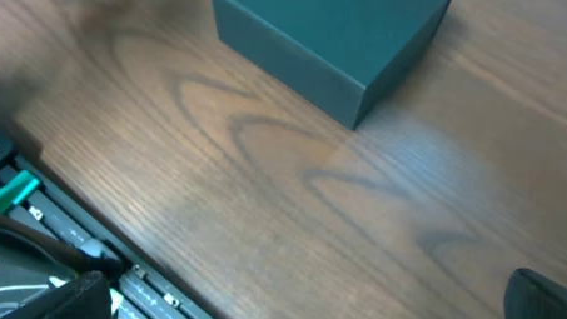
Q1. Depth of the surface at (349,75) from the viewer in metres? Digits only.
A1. 0.377

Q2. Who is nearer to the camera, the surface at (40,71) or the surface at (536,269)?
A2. surface at (536,269)

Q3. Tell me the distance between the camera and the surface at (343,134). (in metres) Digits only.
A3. 0.445

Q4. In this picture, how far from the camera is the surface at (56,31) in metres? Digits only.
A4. 0.508

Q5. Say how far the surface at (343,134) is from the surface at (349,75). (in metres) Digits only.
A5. 0.085

